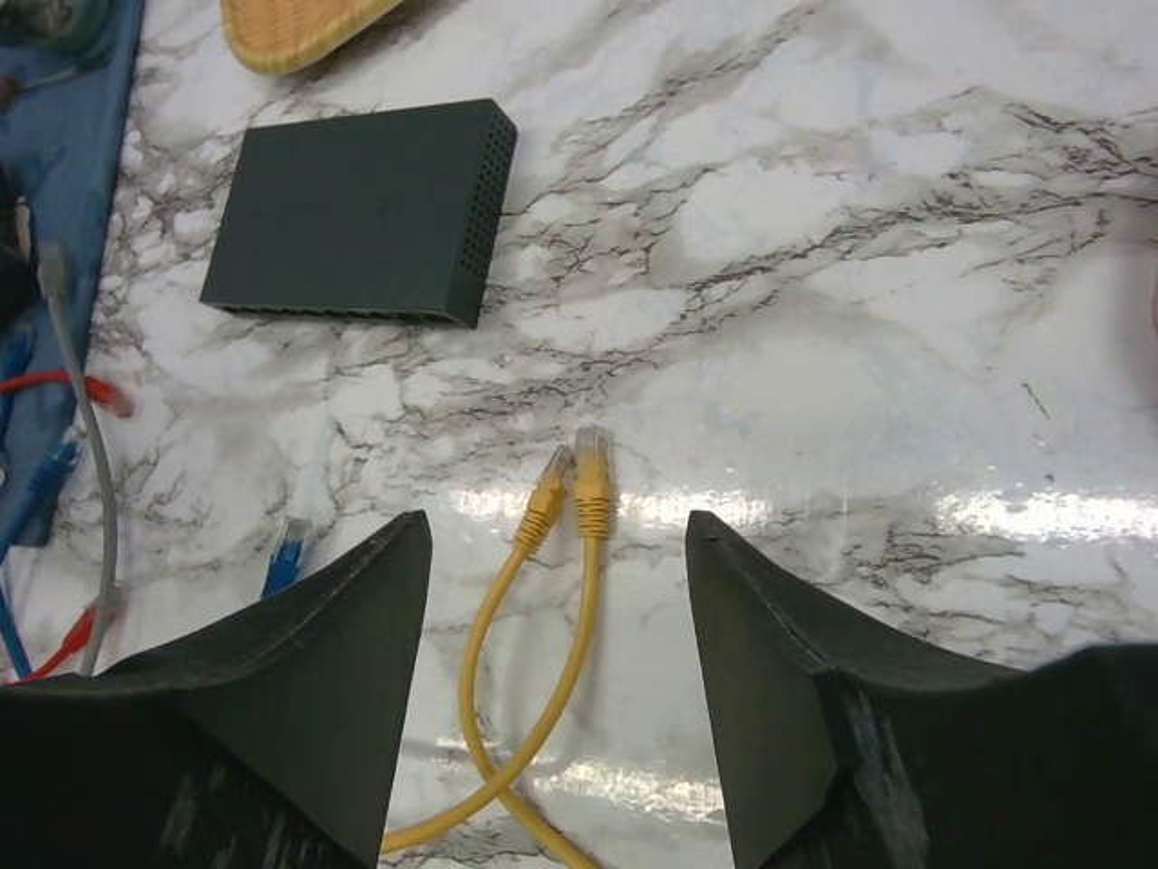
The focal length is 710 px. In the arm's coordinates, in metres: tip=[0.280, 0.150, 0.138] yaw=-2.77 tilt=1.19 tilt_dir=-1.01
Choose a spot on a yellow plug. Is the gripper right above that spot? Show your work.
Yellow plug: pixel (545, 506)
Where the gripper would land: (708, 575)
Error right in the picture: about -0.055 m
Error up in the picture: about 0.026 m
Picture right, in the arm's axes = (cos(yaw), sin(yaw)) = (cos(-2.77), sin(-2.77)) = (-0.932, -0.363)
Picture up, in the arm's axes = (-sin(yaw), cos(yaw)) = (0.363, -0.932)
Move = error right * picture right + error up * picture up = -0.055 * (-0.932, -0.363) + 0.026 * (0.363, -0.932) = (0.061, -0.004) m
New position = tip + move = (0.280, 0.150) + (0.061, -0.004) = (0.341, 0.146) m
Distance to move = sqrt(0.061^2 + (-0.004)^2) = 0.061 m
Lined up (within 0.02 m)? 0.061 >= 0.02, so no
